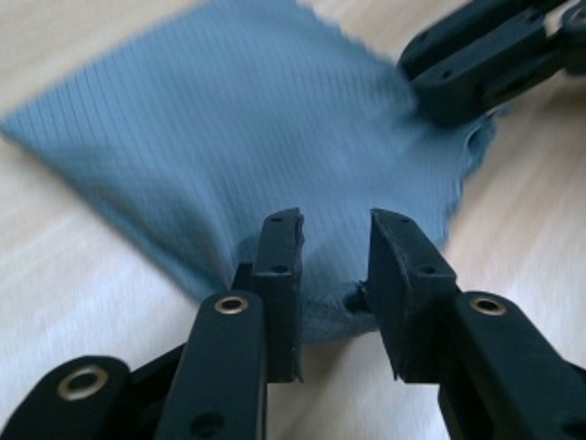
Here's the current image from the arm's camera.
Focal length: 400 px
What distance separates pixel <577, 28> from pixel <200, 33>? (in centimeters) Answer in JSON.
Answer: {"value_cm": 12.3}
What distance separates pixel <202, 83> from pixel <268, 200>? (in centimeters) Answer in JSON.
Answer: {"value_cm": 5.1}
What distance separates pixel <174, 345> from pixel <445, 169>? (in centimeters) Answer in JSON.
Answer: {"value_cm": 9.7}
